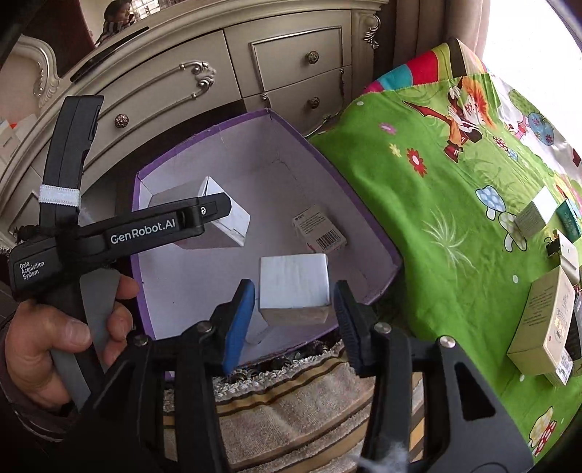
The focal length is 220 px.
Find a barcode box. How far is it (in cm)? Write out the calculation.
Pixel: (322, 237)
Opposite edges: (305, 243), (331, 222)
Size in the image = sqrt((331 - 305)^2 + (243 - 222)^2) = 33 px
Actual size: about 4.3 cm
Depth = focal length * actual size / size in the image = 220 * 4.3 / 33 = 28.7 cm
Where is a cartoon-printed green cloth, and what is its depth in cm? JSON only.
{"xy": [445, 160], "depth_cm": 23.2}
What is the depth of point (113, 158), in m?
0.32
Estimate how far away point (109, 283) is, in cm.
10.4
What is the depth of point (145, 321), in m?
0.17
